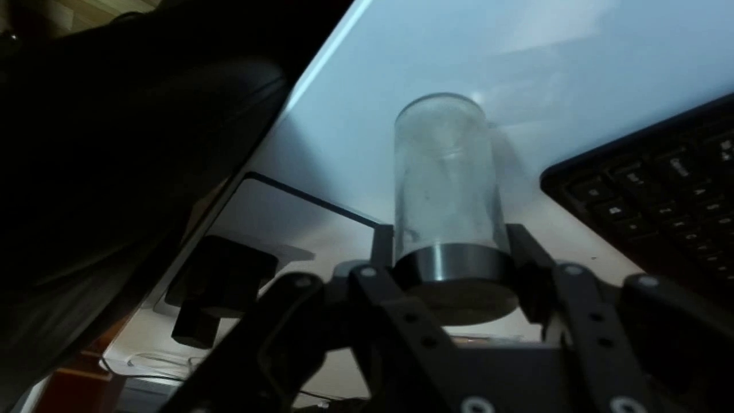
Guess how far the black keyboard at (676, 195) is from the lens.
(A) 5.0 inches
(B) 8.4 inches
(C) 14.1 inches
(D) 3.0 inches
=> (B) 8.4 inches
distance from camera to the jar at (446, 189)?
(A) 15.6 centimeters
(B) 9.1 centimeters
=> (A) 15.6 centimeters
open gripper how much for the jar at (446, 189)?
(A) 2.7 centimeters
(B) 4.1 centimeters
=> (B) 4.1 centimeters
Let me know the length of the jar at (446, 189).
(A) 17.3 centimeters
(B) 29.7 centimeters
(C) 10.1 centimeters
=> (C) 10.1 centimeters
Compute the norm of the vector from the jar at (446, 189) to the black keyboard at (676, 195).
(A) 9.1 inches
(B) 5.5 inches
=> (B) 5.5 inches
